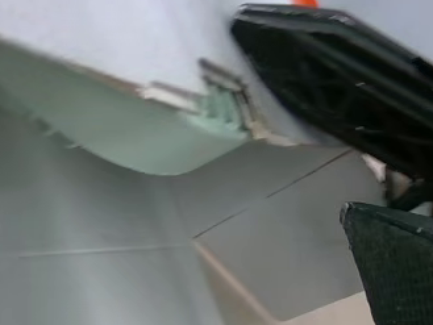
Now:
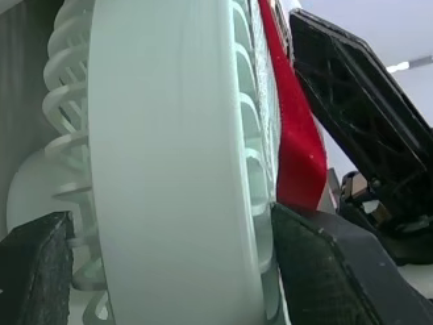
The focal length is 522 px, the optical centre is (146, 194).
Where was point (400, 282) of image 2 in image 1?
on the gripper
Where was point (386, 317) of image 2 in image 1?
on the gripper
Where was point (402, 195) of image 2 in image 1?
out of view
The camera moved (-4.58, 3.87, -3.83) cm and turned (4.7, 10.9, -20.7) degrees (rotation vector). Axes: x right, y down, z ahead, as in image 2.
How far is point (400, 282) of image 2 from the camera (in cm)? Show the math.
In image 1: it moves with the camera, so can't triangulate
Estimated depth ≈ 6.6 cm
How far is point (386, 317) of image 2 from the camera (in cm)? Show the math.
In image 1: it moves with the camera, so can't triangulate
Estimated depth ≈ 6.2 cm
